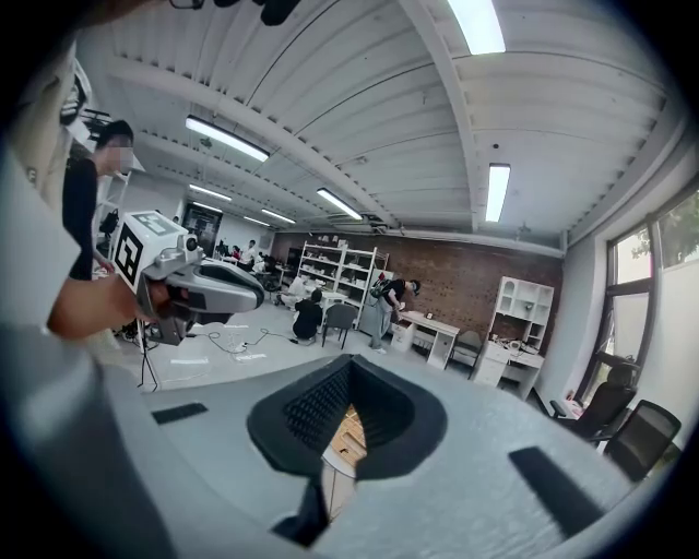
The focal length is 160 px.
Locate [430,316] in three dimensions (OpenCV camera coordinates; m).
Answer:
(1.653, 0.790, 3.197)

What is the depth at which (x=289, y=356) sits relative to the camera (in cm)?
202.2

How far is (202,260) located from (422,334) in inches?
143.60

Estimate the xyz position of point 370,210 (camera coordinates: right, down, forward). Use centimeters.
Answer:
(40.6, -138.5, 323.6)

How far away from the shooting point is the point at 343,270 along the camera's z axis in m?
4.684

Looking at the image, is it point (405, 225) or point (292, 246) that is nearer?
point (405, 225)

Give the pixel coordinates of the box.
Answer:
[347,431]

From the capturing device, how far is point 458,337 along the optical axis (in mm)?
2694

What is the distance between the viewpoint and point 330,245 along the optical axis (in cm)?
498.3

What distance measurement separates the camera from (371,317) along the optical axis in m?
3.532

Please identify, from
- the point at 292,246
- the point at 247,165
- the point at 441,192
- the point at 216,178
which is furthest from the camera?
the point at 292,246

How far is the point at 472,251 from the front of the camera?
9.439 ft

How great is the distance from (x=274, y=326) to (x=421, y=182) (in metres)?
3.387

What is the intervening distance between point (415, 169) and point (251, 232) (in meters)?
5.930

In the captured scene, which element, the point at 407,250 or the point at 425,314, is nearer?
the point at 425,314

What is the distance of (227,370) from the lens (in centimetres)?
134.8

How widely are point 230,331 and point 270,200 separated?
402.3cm

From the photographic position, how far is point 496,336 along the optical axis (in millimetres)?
2235
